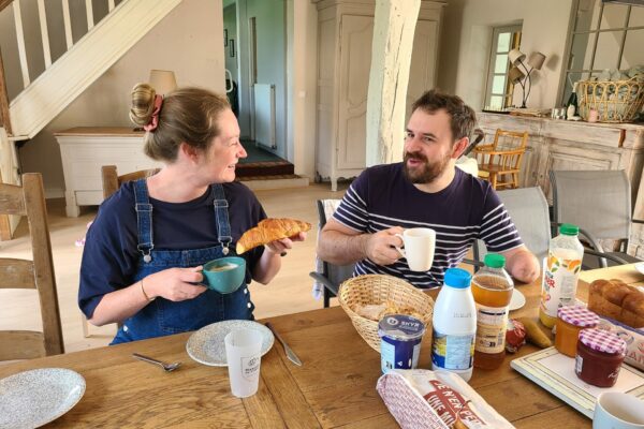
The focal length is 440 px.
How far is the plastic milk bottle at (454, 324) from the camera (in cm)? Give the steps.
Endpoints: (459, 268), (450, 372)
Actual size ≈ 20.3 cm
Apparent size = √((459 − 450)² + (372 − 268)²) = 104 px
Distance from the camera = focal length × actual size ÷ apparent size = 440 × 20.3 ÷ 104 = 85.9 cm
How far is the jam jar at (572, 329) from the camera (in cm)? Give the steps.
Endpoints: (586, 306), (555, 348)
Actual size ≈ 11.6 cm
Apparent size = √((586 − 555)² + (348 − 306)²) = 52 px
Distance from the camera = focal length × actual size ÷ apparent size = 440 × 11.6 ÷ 52 = 98.2 cm
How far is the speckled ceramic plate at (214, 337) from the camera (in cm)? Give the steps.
Endpoints: (187, 354), (270, 330)
Actual size ≈ 20.3 cm
Apparent size = √((270 − 187)² + (354 − 330)²) = 86 px
Distance from the camera = focal length × actual size ÷ apparent size = 440 × 20.3 ÷ 86 = 103.9 cm
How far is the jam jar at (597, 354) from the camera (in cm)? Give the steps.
Endpoints: (599, 328), (599, 388)
Actual size ≈ 12.1 cm
Apparent size = 388 − 328 = 60 px
Distance from the camera = focal length × actual size ÷ apparent size = 440 × 12.1 ÷ 60 = 88.7 cm
